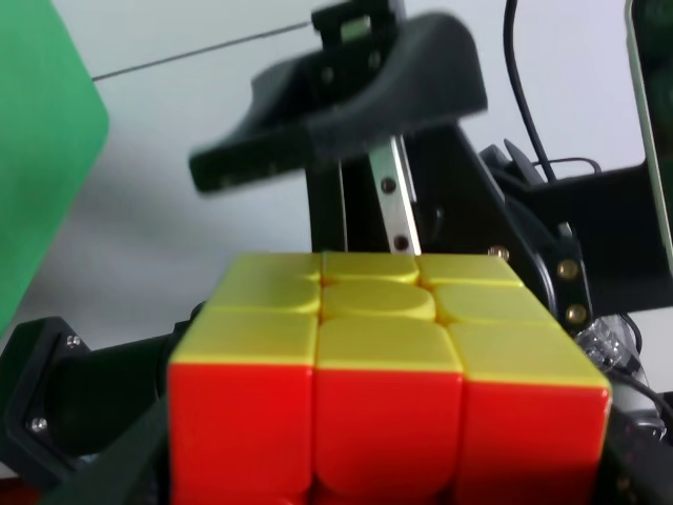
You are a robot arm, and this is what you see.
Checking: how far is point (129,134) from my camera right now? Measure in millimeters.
574 mm

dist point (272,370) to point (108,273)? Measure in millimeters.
620 mm

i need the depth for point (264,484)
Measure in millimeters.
81 mm

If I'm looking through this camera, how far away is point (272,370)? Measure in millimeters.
77 mm

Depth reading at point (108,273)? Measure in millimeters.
655 mm

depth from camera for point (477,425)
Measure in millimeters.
78 mm

